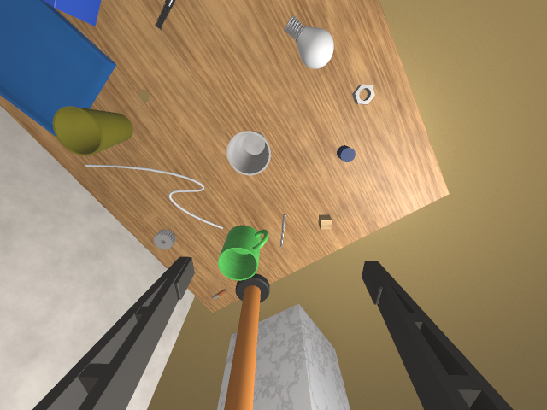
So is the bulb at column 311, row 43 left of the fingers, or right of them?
right
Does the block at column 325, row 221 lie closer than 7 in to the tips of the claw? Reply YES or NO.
NO
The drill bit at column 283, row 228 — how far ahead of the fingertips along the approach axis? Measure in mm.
383
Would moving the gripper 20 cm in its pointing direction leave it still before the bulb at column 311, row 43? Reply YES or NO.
YES
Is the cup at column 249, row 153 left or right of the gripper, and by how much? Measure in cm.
6.2 to the left
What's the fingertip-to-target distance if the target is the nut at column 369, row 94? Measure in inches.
16.9
